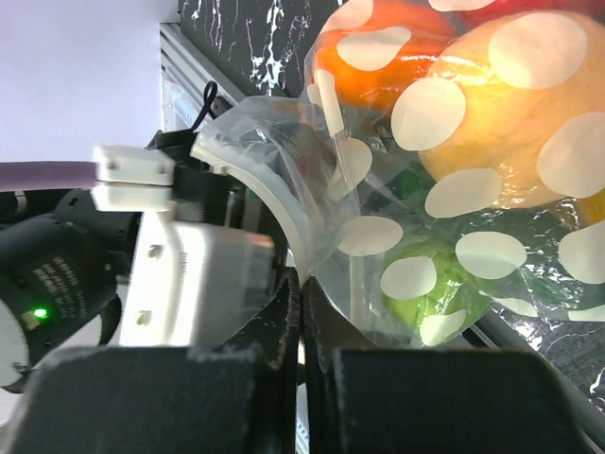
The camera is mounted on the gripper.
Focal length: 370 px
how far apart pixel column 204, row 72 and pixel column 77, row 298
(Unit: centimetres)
Approximately 47.1 centimetres
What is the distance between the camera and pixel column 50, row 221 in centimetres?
Approximately 17.2 centimetres
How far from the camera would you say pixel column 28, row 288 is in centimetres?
Approximately 14.2 centimetres
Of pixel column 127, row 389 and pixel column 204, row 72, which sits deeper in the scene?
Pixel column 204, row 72
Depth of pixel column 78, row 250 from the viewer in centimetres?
Approximately 16.7 centimetres
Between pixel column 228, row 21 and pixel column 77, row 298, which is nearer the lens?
Pixel column 77, row 298
